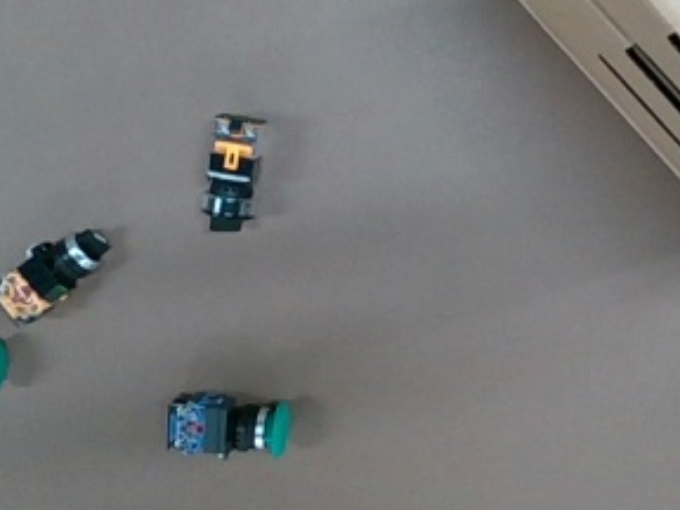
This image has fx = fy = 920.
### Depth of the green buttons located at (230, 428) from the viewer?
63.1 centimeters.

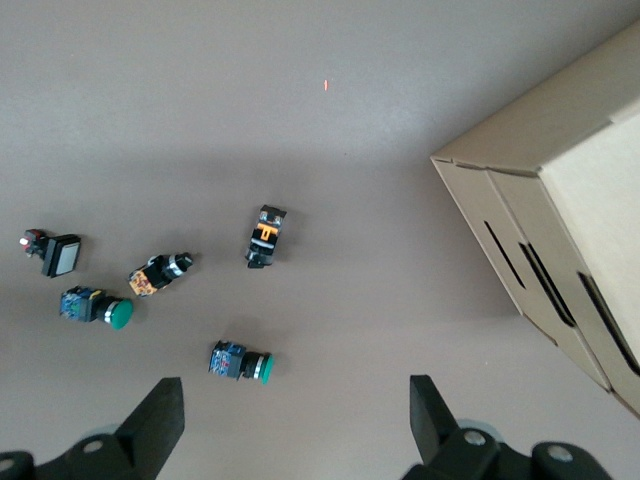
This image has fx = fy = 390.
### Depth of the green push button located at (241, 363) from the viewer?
49.9 centimeters.

